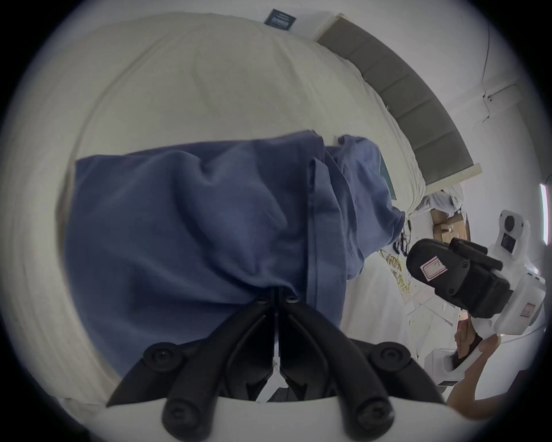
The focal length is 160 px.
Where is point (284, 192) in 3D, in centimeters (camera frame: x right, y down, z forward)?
(0.7, -2.5, 13.8)

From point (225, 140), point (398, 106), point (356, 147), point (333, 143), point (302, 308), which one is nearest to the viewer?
point (302, 308)

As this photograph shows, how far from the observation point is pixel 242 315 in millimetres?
71

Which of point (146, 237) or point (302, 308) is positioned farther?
point (146, 237)

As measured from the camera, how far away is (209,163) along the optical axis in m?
0.128

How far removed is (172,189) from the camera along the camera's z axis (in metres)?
0.111

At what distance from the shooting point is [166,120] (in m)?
0.115

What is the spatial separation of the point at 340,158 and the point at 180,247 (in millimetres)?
202

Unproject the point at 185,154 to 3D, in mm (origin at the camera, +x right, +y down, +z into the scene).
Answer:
(-77, -57, 118)

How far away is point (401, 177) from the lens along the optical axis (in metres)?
0.418

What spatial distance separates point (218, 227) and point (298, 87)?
296 mm

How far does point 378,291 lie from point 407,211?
41.9 centimetres

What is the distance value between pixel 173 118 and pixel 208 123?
0.037 meters

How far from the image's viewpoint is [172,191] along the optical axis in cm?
11.1

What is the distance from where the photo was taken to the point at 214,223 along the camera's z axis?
0.112m

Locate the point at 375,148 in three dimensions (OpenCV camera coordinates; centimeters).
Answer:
(17.1, -12.7, 23.2)

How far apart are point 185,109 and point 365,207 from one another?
250 millimetres

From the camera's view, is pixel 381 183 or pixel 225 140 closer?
pixel 225 140

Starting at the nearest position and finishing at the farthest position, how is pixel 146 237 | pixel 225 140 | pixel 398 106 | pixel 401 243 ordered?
pixel 146 237, pixel 225 140, pixel 398 106, pixel 401 243

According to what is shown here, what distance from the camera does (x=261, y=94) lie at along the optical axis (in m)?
0.186

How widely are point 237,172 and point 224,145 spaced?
1.42 inches

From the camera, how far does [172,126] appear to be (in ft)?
0.387

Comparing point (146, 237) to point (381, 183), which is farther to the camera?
point (381, 183)
